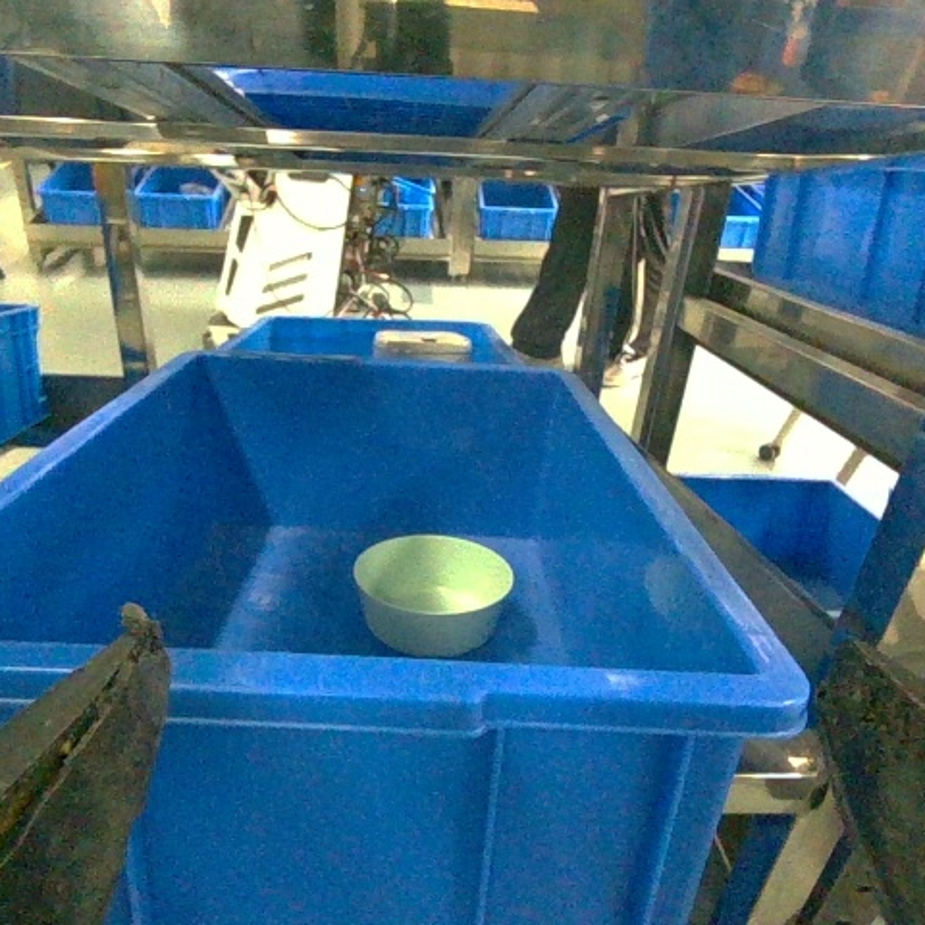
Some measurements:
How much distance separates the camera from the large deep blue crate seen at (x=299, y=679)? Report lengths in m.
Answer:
approximately 0.251 m
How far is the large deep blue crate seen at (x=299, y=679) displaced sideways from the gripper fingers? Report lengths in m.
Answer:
0.053 m to the left
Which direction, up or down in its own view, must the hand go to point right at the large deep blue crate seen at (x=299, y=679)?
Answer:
down
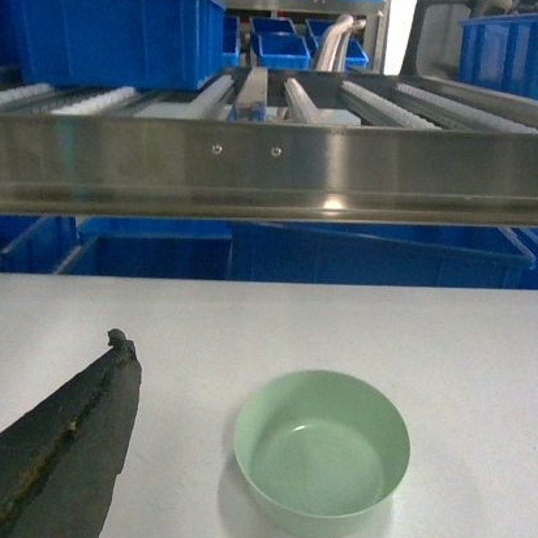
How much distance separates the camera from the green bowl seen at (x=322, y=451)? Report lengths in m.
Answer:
approximately 0.396 m
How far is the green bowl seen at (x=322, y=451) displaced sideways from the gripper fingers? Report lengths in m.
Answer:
0.003 m to the left
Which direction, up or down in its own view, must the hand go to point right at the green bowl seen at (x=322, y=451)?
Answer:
down
